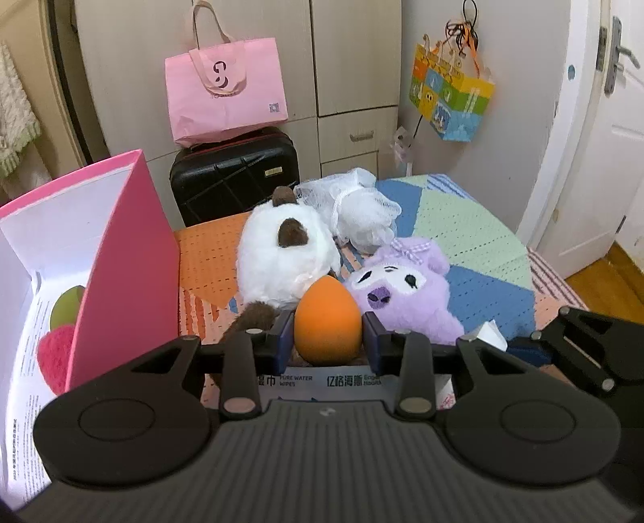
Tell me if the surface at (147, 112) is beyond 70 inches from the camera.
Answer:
nope
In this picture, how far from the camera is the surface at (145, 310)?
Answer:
6.1 inches
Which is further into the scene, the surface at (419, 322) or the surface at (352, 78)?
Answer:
the surface at (352, 78)
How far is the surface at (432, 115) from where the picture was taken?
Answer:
29.9 inches
